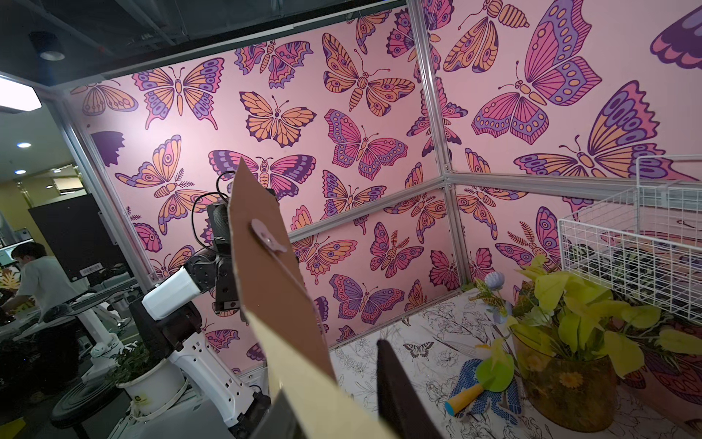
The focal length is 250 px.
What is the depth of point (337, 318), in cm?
91.9
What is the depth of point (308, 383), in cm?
6.1
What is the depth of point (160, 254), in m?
0.76
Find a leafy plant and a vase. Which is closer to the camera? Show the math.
Leafy plant: at (135, 360), depth ≈ 78.0 cm
Vase: at (571, 389), depth ≈ 43.9 cm
Comparison: 43.9 < 78.0
Closer: vase
